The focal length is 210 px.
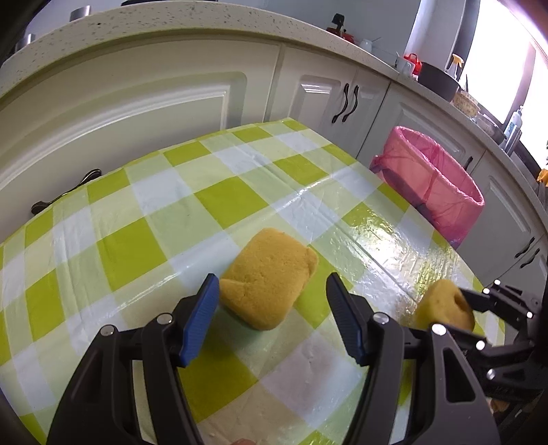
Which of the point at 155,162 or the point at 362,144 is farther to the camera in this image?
the point at 362,144

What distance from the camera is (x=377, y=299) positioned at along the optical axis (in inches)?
6.69

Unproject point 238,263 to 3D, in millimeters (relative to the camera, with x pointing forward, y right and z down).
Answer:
(136, -22, 25)

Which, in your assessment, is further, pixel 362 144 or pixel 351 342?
pixel 362 144

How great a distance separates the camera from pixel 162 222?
176 millimetres

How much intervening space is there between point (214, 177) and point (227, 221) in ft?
0.216

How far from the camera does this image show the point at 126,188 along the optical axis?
0.628ft

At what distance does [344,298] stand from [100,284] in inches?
6.99

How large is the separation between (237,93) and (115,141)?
0.201 m

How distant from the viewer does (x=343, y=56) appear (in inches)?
13.88

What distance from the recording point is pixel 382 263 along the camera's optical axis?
19.7cm

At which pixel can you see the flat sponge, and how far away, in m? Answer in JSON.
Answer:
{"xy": [269, 277], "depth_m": 0.132}

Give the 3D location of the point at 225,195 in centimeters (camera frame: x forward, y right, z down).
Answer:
(21.3, -4.9, -3.1)

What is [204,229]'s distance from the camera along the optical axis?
0.596 ft

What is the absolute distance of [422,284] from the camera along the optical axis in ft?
0.622

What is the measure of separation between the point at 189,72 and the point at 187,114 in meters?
0.065

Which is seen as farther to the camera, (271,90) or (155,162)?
(271,90)

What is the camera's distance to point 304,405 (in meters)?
0.104
